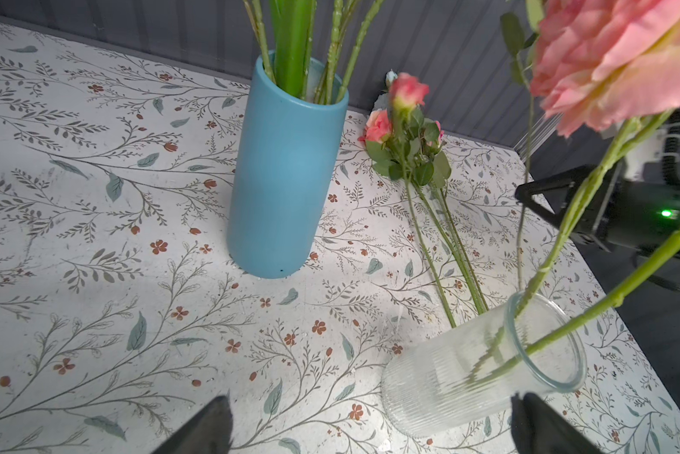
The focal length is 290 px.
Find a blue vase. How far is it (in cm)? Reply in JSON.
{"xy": [292, 130], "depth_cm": 21.2}
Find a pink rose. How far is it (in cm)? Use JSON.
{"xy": [378, 127], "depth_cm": 55.4}
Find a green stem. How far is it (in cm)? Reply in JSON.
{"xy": [610, 301], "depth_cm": 13.9}
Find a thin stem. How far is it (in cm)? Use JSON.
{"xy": [263, 44], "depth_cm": 20.1}
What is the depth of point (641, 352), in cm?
57.7
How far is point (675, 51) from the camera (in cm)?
8.7
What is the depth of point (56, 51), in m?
0.401
